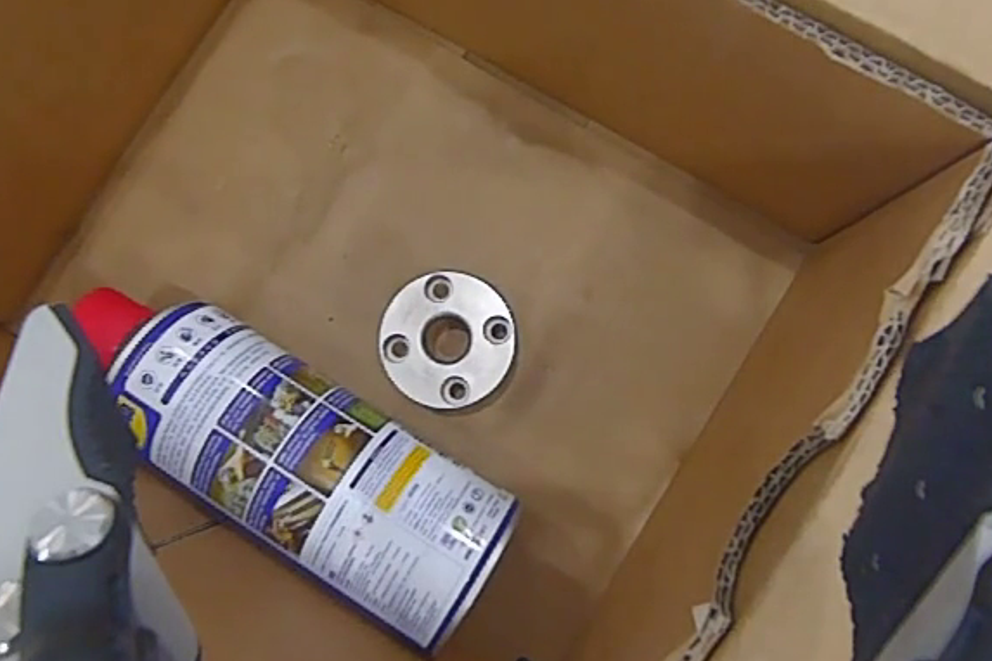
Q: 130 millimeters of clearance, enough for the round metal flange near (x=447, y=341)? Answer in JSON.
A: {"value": true}
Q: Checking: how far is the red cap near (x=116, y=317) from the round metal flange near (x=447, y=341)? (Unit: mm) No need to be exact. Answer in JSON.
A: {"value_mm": 131}
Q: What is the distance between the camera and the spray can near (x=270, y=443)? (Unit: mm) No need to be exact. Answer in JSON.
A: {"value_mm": 293}
